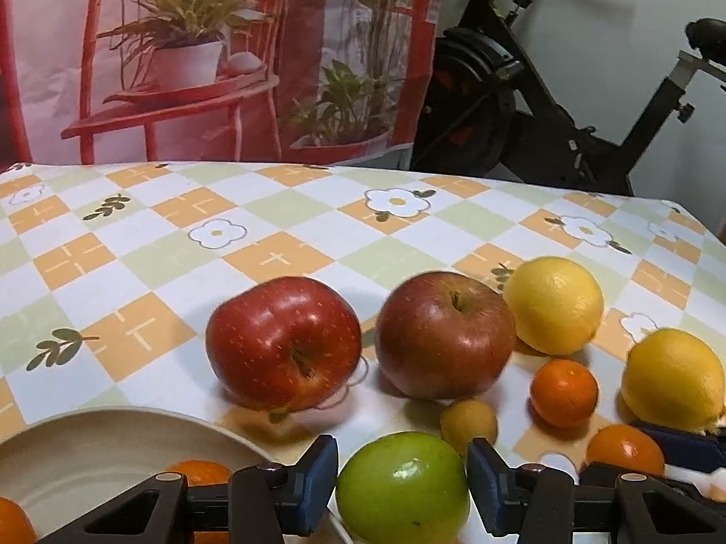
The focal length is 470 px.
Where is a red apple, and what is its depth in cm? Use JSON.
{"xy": [283, 345], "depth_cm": 18.3}
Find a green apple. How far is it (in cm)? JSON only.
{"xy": [403, 487], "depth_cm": 13.9}
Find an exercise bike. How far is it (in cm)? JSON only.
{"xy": [472, 127], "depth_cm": 125.3}
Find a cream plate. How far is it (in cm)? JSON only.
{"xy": [67, 465], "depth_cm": 15.6}
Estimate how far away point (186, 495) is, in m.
0.093
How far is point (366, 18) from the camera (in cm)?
89.1
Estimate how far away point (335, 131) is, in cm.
104.8
